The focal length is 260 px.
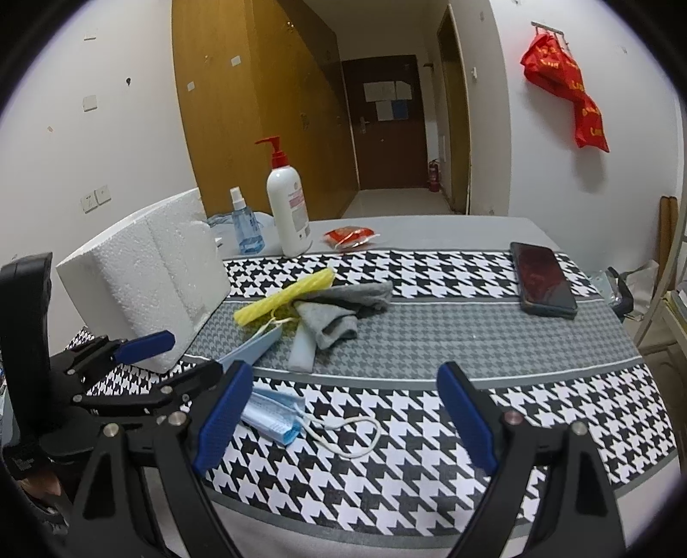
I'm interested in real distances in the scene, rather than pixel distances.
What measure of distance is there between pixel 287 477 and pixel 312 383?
0.086 m

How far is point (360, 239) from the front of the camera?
40.5 centimetres

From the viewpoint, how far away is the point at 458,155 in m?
2.229

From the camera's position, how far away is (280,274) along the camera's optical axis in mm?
387

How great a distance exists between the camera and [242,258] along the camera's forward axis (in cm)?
46.3

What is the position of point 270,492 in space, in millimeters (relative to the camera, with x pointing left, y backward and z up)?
(50, -136, -138)

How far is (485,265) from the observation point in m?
0.326

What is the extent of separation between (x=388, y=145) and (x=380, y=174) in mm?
460

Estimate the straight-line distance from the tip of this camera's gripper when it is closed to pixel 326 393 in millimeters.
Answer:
91

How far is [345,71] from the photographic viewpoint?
271.0cm

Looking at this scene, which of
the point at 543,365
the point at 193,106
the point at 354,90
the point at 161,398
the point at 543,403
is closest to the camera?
the point at 161,398

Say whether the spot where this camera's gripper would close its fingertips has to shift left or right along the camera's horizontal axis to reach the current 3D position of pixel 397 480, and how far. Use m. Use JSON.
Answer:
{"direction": "right", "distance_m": 0.033}

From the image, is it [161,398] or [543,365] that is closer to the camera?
[161,398]

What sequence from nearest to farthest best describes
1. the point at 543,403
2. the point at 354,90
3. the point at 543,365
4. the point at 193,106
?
1. the point at 543,403
2. the point at 543,365
3. the point at 193,106
4. the point at 354,90

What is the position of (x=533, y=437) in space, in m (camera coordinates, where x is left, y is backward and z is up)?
(-0.059, -0.057, -0.045)

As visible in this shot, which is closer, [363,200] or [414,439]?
[414,439]

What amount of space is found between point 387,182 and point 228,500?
3954mm

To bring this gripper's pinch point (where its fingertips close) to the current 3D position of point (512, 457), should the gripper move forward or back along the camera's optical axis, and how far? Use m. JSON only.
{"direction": "back", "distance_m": 0.077}

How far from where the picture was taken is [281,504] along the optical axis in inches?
5.08

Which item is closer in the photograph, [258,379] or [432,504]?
[432,504]

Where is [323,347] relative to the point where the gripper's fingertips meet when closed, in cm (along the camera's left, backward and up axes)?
(1.9, -8.9, -1.0)

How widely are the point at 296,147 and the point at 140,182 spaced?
3.531ft

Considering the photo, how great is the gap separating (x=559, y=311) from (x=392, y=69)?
12.706 ft

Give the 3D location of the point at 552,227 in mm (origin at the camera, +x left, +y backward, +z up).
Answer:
(-1106, -1043, 344)

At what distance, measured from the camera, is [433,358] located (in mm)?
219

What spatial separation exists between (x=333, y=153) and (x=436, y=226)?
2.461 metres

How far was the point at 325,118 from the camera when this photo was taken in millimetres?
2183
